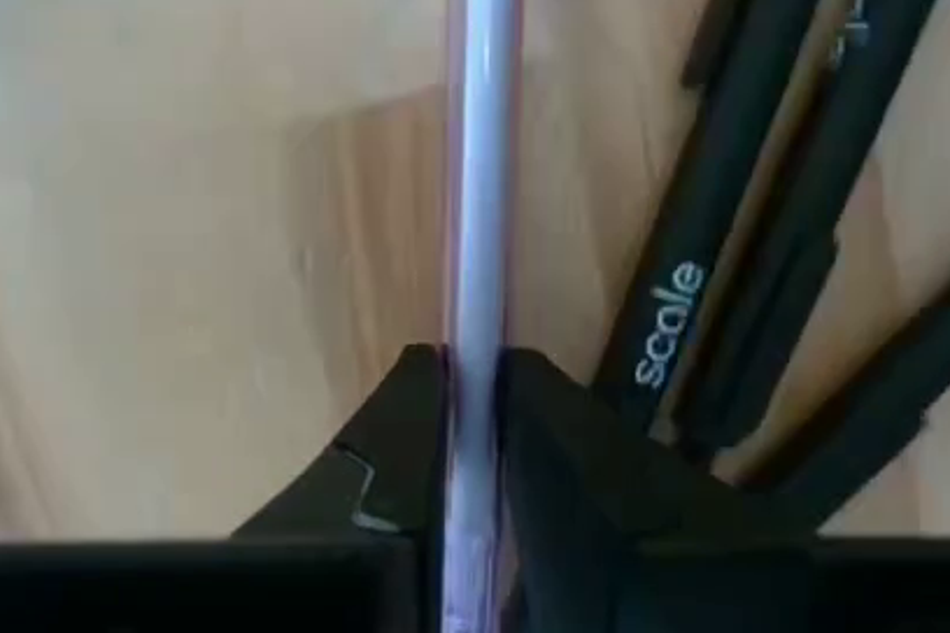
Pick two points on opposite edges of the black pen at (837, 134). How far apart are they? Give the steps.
True span: about 1.1 cm
Endpoints: (803, 119), (869, 148)
Span in pixels = sqrt((869 - 803)^2 + (148 - 119)^2) = 72 px
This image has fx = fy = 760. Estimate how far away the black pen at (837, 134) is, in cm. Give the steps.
Depth = focal length * true span / span in pixels = 760 * 1.1 / 72 = 11.6 cm
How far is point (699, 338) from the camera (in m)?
0.116
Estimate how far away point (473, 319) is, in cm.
10.1
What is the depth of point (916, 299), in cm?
11.7
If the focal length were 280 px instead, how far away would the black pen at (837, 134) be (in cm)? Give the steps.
Depth = focal length * true span / span in pixels = 280 * 1.1 / 72 = 4.3 cm
